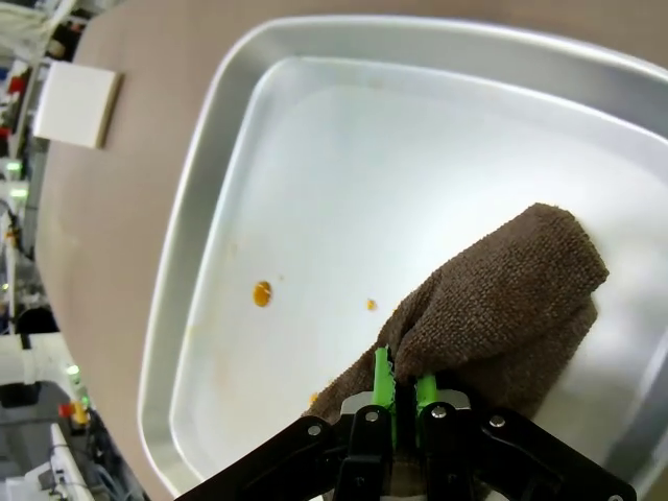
(1) Which is closer to where the photo was taken from, the spot at pixel column 277, row 308 or the spot at pixel column 125, row 169?
Solution: the spot at pixel column 277, row 308
(2) Depth ordering question: the spot at pixel column 386, row 342 in front of the spot at pixel column 388, row 112 relative to the camera? (yes/no)
Solution: yes
(3) Between the spot at pixel column 223, row 204 and the spot at pixel column 405, row 49, which is nearer the lens?
Solution: the spot at pixel column 405, row 49
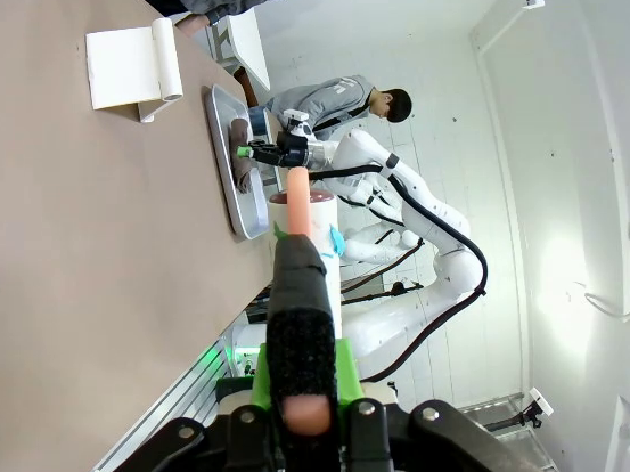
(4) Which is closer to where the photo was taken from, the spot at pixel column 501, row 351 or the spot at pixel column 262, row 209?
Solution: the spot at pixel column 262, row 209
(5) Depth ordering question: the spot at pixel column 121, row 48 in front of the spot at pixel column 574, row 213 relative to the camera? (yes/no)
Solution: yes
(6) Between the spot at pixel column 572, row 295 and the spot at pixel column 227, row 106, which is nearer the lens?
Solution: the spot at pixel column 227, row 106
